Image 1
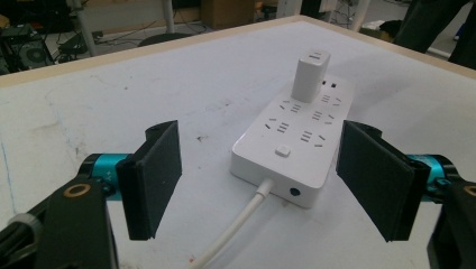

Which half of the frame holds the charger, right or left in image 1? Right.
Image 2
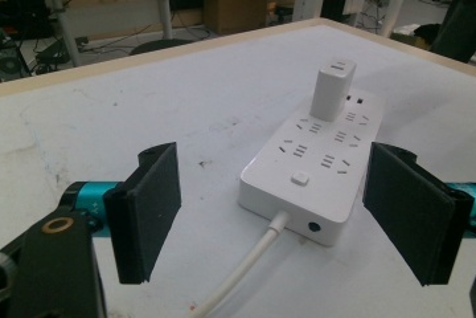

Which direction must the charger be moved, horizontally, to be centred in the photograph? Left.
